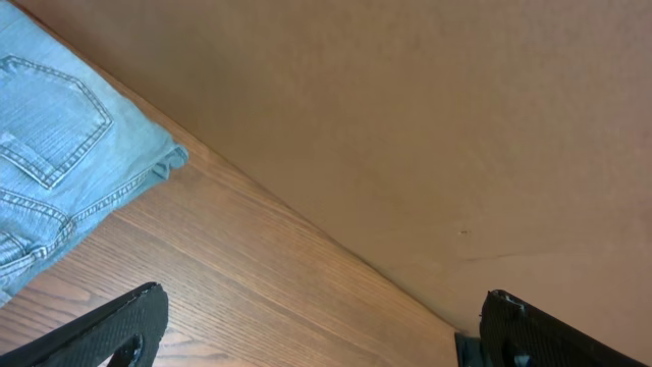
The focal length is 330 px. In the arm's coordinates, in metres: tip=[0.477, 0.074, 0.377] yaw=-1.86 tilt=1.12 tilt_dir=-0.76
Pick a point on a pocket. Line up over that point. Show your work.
Pocket: at (55, 117)
Going straight down, the gripper lands at: (72, 337)
Offset right in the image ≈ -0.088 m
Offset up in the image ≈ 0.212 m
Image right, in the arm's axes = (cos(yaw), sin(yaw)) = (cos(-1.86), sin(-1.86)) = (-0.285, -0.958)
Image up, in the arm's axes = (-sin(yaw), cos(yaw)) = (0.958, -0.285)
Move = offset right * image right + offset up * image up = -0.088 * (-0.285, -0.958) + 0.212 * (0.958, -0.285) = (0.228, 0.024) m
Goal = tip + move = (0.477, 0.074) + (0.228, 0.024) = (0.705, 0.098) m
Distance to move = sqrt(0.228^2 + 0.024^2) = 0.229 m
Lined up before the move (within 0.02 m)? 0.229 >= 0.02, so no
